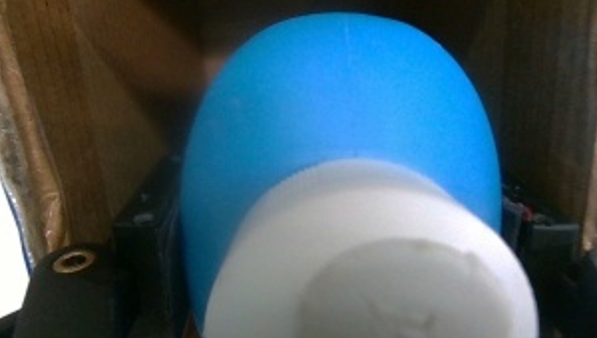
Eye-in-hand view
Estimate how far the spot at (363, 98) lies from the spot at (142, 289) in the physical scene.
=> 4.9 cm or so.
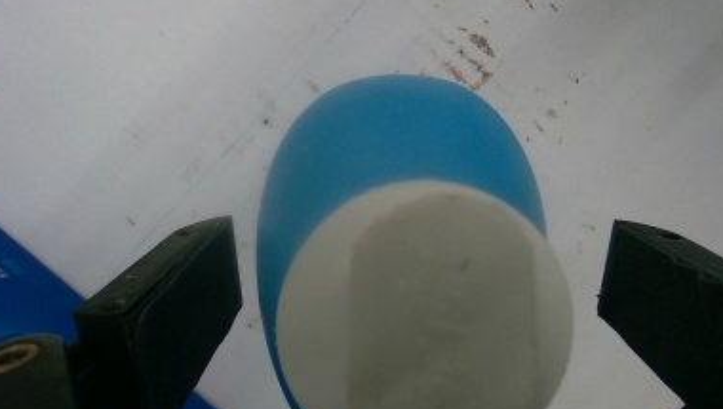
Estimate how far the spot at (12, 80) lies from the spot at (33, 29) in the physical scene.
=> 3.0 cm or so.
